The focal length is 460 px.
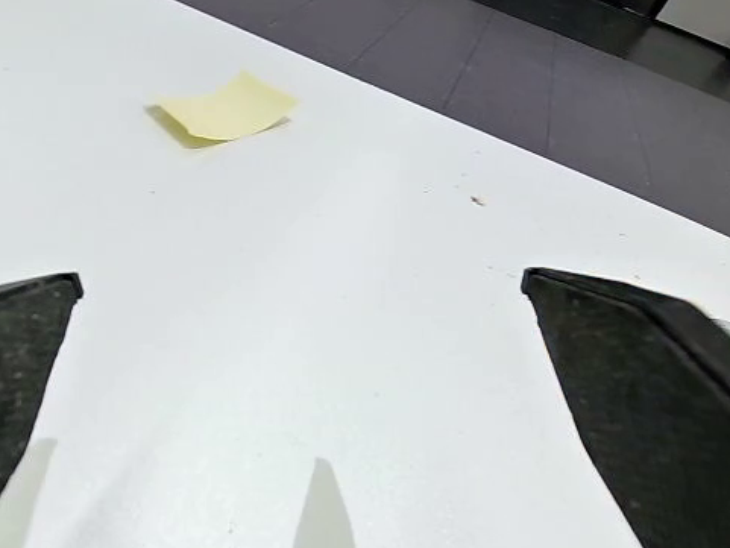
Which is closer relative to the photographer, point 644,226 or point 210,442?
point 210,442

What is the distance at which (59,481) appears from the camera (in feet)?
0.41

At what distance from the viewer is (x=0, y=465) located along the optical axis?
0.07 meters

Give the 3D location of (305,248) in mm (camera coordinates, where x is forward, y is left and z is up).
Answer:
(225, 30, 13)

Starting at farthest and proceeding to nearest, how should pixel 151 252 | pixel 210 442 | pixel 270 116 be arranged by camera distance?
pixel 270 116, pixel 151 252, pixel 210 442

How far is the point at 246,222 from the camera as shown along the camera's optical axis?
0.22 meters

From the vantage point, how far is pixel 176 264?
192 mm

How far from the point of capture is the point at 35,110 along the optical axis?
0.23 m

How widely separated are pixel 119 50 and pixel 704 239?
1.427 ft

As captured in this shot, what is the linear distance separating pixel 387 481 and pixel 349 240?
12.1 cm

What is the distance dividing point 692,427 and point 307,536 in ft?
0.38

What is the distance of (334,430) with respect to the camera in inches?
6.46

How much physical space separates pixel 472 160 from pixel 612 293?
0.28 meters

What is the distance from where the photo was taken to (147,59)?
301 millimetres

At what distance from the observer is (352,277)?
221 millimetres

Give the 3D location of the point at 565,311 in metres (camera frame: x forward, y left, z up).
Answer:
(0.086, -0.036, -0.007)

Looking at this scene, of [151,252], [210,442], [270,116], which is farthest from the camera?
[270,116]

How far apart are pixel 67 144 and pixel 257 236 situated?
0.361 feet

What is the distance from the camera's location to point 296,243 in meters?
0.23

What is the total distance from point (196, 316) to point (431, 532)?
4.47 inches

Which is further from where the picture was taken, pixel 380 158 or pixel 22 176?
pixel 380 158

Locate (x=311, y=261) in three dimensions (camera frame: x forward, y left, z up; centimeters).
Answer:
(21.9, 2.6, 0.6)

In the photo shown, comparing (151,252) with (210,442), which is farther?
(151,252)
